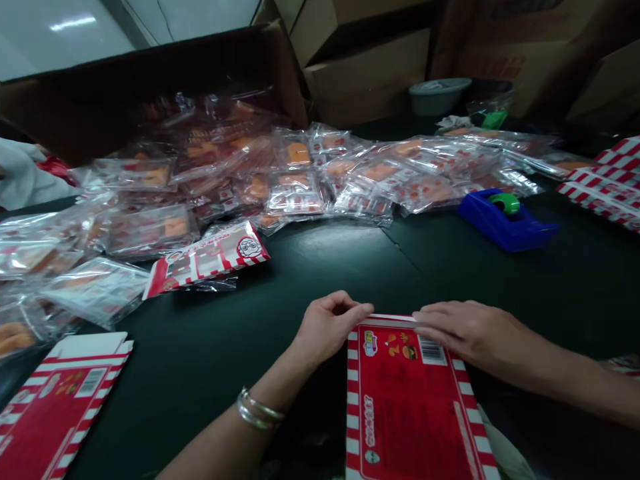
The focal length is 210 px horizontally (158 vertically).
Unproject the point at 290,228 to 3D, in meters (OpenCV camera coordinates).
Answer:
(-0.076, -0.039, 0.526)

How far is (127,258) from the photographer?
0.498 meters

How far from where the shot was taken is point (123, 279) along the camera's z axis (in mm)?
440

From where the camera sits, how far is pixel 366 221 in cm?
48.1

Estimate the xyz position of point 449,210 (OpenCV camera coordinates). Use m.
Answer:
(0.280, -0.084, 0.463)

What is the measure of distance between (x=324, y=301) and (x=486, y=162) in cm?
56.9

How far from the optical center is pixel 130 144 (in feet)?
2.110

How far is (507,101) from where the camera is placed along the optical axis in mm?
653

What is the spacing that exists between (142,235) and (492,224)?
747mm

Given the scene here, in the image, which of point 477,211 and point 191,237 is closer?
point 477,211

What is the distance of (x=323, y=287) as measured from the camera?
1.254ft

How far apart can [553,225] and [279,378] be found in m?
0.466

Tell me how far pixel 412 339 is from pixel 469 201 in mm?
350

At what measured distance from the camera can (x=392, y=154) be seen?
0.550 m

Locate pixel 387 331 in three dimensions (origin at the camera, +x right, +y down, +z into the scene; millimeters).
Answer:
(85, 155, 271)

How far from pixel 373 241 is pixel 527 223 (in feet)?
0.789

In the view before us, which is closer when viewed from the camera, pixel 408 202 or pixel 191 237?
pixel 408 202

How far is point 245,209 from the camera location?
57.5cm

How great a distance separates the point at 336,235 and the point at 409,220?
0.163 meters

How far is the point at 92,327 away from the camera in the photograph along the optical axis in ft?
1.227
